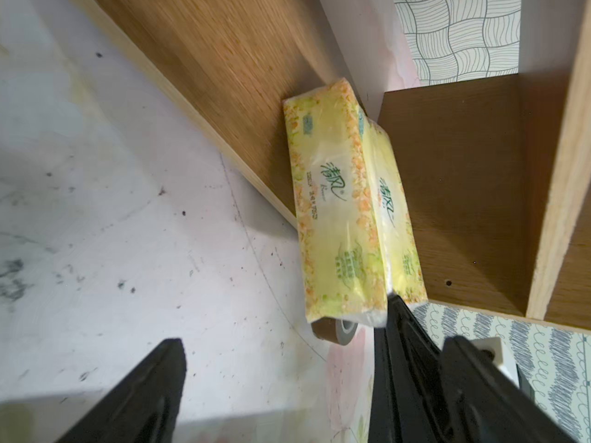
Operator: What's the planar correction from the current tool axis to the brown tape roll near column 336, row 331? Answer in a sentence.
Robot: The gripper should go 2.0 cm to the right and 14.3 cm down.
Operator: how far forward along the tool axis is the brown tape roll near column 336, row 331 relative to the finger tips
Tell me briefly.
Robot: Roughly 12.2 cm ahead of the tips.
